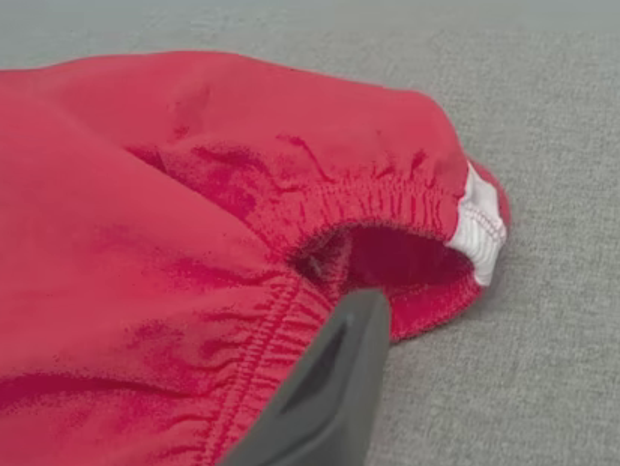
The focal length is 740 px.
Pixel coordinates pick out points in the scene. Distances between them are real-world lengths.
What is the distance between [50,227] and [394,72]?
0.507 feet

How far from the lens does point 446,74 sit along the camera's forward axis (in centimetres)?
30.9

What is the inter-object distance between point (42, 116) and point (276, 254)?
0.322ft

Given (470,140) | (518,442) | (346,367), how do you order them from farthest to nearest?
(470,140), (518,442), (346,367)

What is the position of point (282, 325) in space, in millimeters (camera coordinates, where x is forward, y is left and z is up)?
(180, 6, -21)

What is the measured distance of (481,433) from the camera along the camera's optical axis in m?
0.188

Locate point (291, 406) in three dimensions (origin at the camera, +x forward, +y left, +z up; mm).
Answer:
(90, 2, -20)

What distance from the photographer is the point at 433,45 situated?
0.332 meters

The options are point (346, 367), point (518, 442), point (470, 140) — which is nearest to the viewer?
point (346, 367)

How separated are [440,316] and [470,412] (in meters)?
0.030

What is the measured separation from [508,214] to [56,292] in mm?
126

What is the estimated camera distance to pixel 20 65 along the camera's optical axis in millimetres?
416

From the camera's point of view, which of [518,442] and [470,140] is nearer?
[518,442]

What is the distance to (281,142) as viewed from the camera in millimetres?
213

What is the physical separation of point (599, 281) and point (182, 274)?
0.113 m

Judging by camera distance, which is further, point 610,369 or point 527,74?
point 527,74

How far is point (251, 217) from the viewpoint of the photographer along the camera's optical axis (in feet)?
0.670

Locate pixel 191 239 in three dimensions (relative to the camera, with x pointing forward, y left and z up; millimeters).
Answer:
(198, 27, -2)

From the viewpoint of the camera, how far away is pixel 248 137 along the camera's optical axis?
0.219 metres

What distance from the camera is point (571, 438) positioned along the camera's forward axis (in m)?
0.178

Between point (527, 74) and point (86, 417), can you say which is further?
point (527, 74)

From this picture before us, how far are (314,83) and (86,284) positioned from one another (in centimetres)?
9.3

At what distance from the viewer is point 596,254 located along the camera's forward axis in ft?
0.703
